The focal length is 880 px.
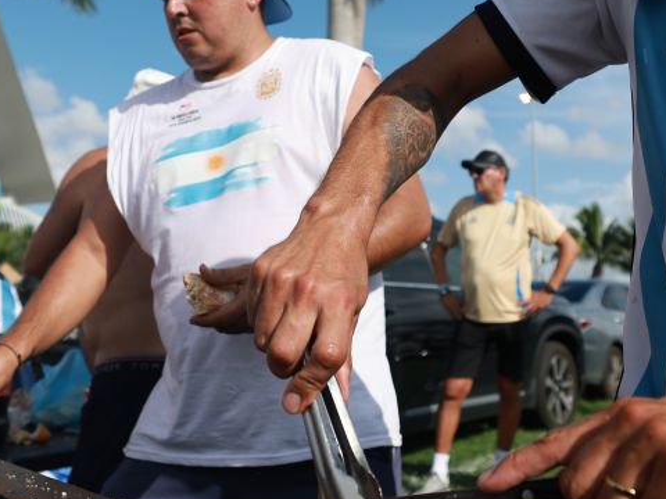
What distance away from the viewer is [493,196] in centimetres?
804

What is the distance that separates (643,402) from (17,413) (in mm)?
5030

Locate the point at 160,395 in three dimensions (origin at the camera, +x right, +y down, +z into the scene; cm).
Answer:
(-57, 48, 291)

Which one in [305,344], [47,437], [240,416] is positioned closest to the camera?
[305,344]

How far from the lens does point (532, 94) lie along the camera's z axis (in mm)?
2141

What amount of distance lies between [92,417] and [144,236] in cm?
104

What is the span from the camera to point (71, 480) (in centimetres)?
390

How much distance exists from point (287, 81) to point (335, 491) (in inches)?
68.7

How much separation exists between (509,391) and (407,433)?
38.1 inches

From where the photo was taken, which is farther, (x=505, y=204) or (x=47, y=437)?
(x=505, y=204)

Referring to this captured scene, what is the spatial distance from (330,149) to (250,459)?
40.3 inches

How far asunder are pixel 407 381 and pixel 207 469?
4848 millimetres

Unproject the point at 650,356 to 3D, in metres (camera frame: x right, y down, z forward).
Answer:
(0.65, 0.22, 1.86)

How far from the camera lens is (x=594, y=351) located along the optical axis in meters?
10.8

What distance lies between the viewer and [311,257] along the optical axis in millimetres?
1722

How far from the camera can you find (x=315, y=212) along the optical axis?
1.85m

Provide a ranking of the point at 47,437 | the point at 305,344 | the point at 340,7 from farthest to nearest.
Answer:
the point at 340,7
the point at 47,437
the point at 305,344

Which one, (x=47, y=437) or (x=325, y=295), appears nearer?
(x=325, y=295)

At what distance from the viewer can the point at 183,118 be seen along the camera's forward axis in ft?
10.1

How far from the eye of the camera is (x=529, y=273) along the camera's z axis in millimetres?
7910

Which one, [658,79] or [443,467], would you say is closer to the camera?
[658,79]

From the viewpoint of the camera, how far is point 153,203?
301 centimetres

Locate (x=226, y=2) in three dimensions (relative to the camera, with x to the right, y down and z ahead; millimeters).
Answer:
(-388, -899, 3129)
